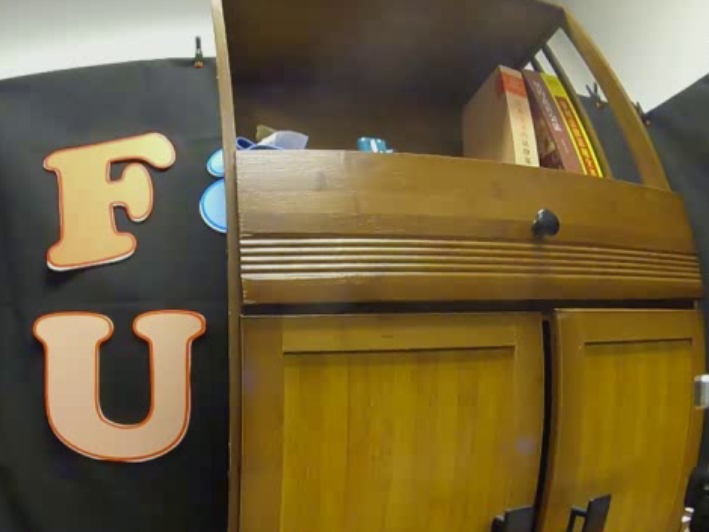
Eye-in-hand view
### I want to know how far the shoe cabinet near (405, 458) is from the camera. Report lengths in inches.
14.2 inches

### distance from camera to pixel (557, 192), in inches?
17.6 inches

### Which one is farther, camera-wise: pixel (59, 443) or pixel (343, 236)?
pixel (59, 443)

### At what distance from the camera does pixel (200, 89) appear, in inches?
36.4 inches

